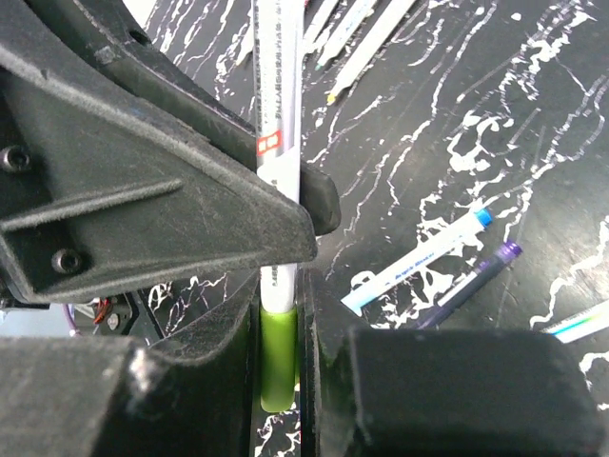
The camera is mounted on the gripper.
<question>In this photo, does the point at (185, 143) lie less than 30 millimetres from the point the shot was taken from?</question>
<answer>nope</answer>
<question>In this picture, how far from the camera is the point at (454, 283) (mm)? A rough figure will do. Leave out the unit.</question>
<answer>240</answer>
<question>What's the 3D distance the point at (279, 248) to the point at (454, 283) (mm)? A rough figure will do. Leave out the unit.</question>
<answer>187</answer>
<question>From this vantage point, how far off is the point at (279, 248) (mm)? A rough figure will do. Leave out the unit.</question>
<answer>87</answer>
